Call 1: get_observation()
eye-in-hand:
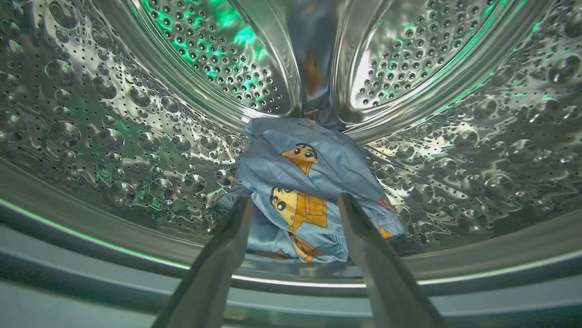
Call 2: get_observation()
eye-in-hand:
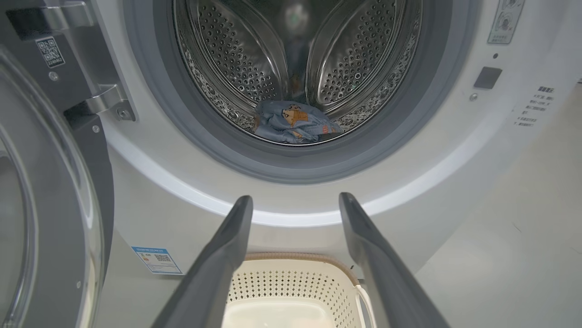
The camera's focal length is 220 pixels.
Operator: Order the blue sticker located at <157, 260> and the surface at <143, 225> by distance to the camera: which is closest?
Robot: The surface at <143, 225>
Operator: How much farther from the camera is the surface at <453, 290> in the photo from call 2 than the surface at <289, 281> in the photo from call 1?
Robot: 35.3cm
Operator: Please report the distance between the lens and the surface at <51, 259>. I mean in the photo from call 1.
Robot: 11.6cm
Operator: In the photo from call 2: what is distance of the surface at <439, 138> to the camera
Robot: 27.8cm
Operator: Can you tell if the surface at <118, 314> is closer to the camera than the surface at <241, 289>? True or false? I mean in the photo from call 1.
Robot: True
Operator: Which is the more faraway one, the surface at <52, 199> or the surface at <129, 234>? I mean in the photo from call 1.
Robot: The surface at <129, 234>
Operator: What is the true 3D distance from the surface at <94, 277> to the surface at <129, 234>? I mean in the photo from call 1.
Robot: 3.1cm
